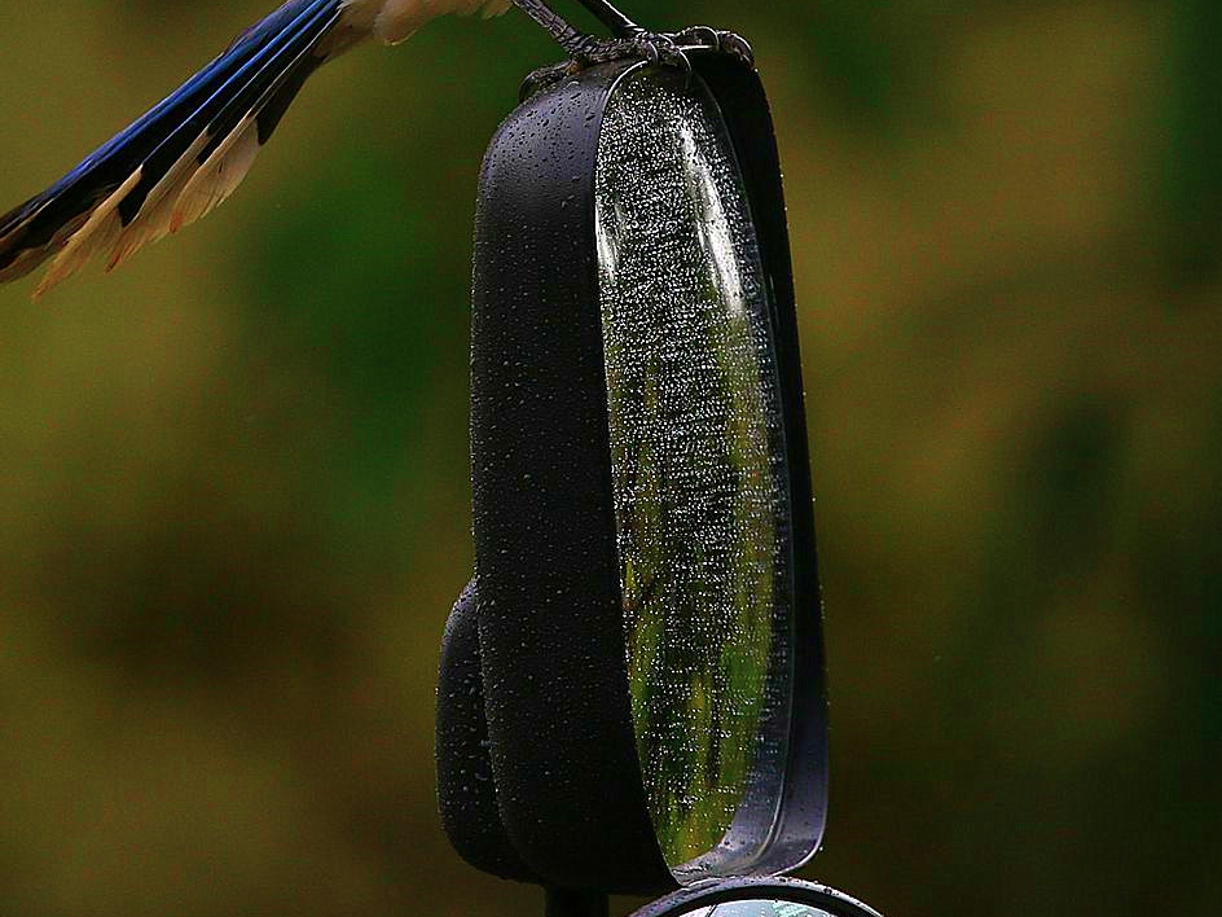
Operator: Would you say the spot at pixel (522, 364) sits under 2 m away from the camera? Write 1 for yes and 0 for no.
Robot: 1
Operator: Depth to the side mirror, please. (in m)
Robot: 1.027 m.
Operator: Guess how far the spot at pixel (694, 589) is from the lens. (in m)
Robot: It's roughly 1.055 m from the lens.
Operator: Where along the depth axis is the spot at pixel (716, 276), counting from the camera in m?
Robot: Estimated at 1.103 m.
